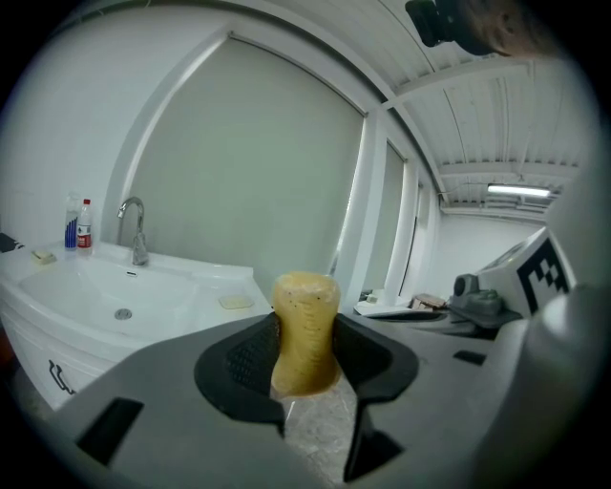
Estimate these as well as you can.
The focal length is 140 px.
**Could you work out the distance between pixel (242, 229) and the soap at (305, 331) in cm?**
84.5 centimetres.

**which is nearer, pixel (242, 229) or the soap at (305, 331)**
The soap at (305, 331).

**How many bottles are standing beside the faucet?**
There are two bottles beside the faucet.

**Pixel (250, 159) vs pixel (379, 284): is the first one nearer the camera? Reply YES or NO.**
YES.

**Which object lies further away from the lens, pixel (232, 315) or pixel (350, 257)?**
Pixel (350, 257).

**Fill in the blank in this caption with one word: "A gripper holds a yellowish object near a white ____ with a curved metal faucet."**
Sink

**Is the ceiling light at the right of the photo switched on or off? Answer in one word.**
On

